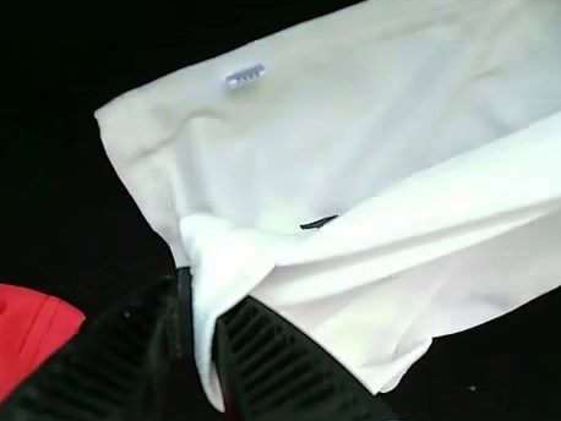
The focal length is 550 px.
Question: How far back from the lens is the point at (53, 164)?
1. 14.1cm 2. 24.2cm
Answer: 2

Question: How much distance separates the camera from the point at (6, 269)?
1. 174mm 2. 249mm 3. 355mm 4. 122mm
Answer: 2

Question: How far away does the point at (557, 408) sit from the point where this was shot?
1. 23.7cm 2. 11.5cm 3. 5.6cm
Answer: 1

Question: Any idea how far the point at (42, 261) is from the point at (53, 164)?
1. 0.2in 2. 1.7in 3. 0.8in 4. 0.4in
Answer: 2

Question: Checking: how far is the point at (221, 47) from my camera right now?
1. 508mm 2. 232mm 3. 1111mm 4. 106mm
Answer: 2

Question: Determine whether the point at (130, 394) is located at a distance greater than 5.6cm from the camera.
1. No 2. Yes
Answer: 2

